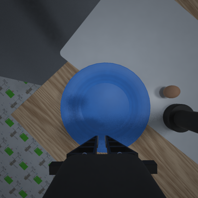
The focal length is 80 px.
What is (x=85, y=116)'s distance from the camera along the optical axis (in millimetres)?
259

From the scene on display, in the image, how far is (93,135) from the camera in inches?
10.03

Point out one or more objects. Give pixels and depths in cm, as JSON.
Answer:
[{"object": "ball", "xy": [171, 91], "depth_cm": 23.3}, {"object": "plate", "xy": [105, 105], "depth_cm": 26.0}]

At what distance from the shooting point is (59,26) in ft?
1.251

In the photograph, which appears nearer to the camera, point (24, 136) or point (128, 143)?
point (128, 143)

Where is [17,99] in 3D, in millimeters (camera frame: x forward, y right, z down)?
(1170, -1172, 8)

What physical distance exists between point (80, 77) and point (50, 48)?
0.351 m

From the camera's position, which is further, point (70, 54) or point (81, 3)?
point (81, 3)

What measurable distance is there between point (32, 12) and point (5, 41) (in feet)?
0.456

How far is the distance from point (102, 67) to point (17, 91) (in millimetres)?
1505

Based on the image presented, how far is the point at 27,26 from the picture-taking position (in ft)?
0.983

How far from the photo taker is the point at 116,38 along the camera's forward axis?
10.33 inches

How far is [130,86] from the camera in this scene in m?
0.254

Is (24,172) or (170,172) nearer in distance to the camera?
(170,172)

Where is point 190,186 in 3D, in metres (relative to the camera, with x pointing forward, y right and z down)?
(0.276, 0.311, 0.298)

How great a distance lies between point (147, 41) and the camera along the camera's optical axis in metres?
0.265

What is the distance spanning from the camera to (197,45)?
0.269 m

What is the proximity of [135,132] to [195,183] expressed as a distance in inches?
11.22
